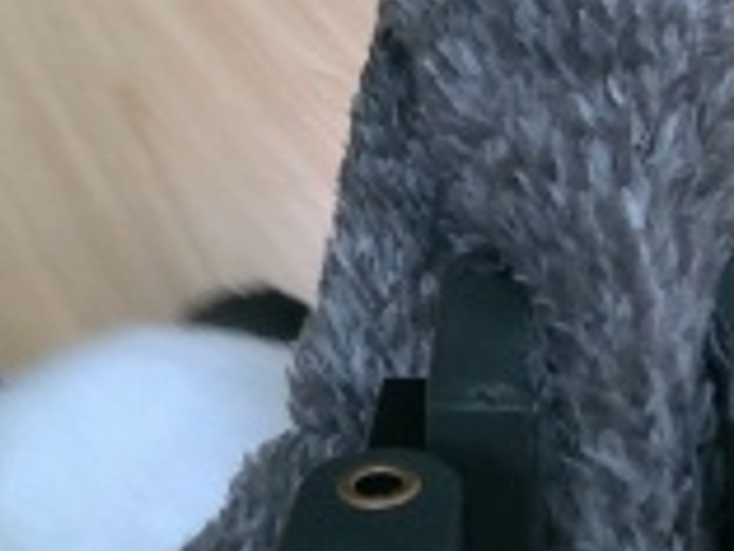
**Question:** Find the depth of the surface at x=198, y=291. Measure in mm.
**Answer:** 322

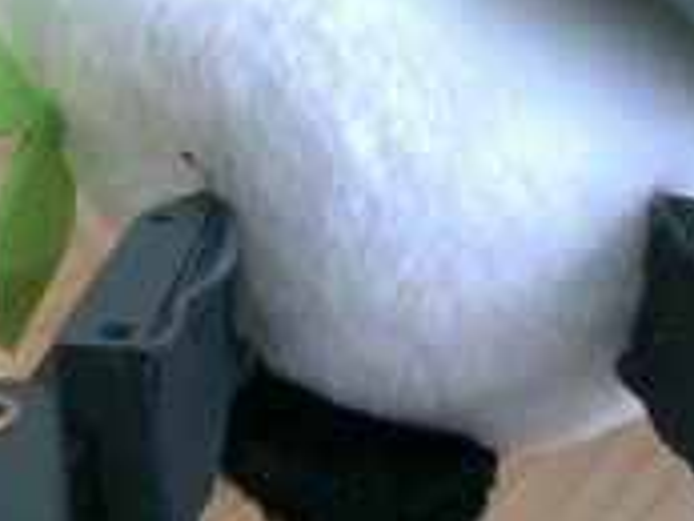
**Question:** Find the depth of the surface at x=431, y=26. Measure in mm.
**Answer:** 100

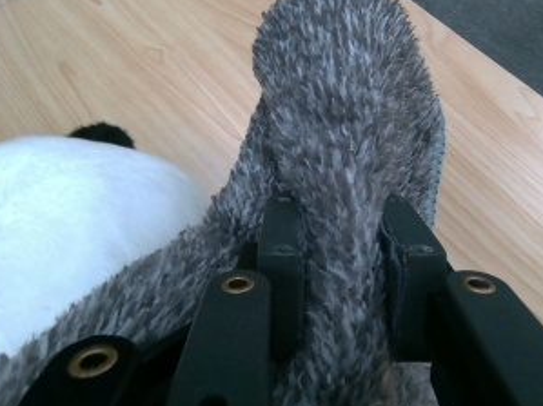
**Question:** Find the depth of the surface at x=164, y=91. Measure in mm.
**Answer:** 288

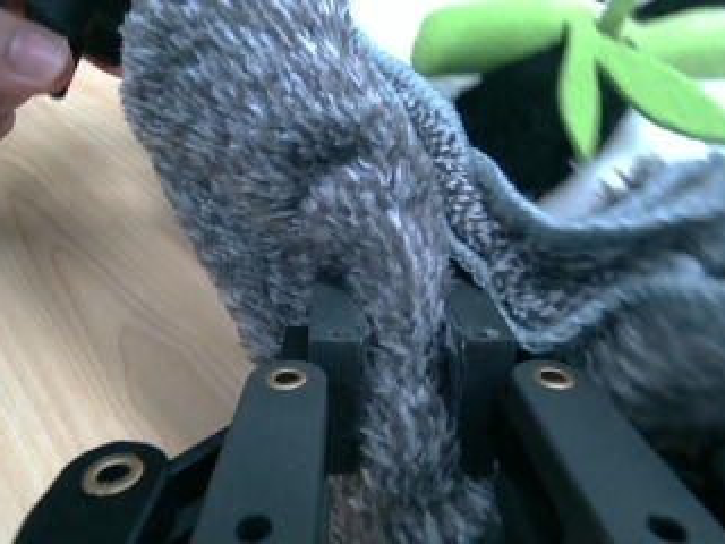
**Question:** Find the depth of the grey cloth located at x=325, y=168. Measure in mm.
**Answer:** 95

